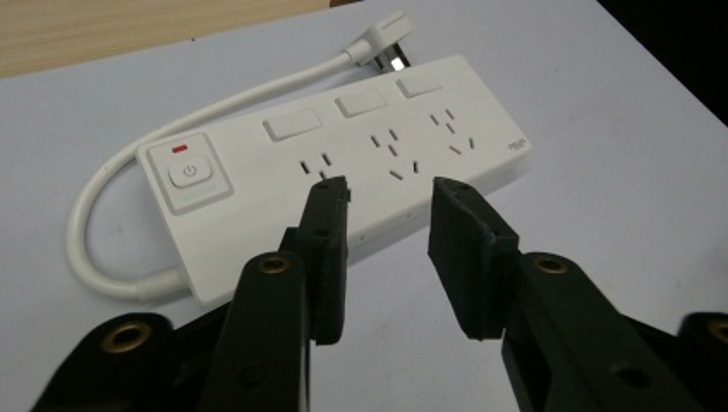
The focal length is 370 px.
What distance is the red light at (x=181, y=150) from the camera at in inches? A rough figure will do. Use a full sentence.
The range from the camera to the red light at (x=181, y=150) is 7 inches.
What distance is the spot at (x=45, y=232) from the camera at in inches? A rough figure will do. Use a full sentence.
The range from the camera to the spot at (x=45, y=232) is 7 inches.
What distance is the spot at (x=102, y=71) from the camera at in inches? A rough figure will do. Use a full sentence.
The range from the camera to the spot at (x=102, y=71) is 8 inches.
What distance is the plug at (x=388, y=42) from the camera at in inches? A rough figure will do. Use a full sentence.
The range from the camera to the plug at (x=388, y=42) is 9 inches.
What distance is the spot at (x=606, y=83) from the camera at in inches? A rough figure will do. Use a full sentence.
The range from the camera to the spot at (x=606, y=83) is 13 inches.
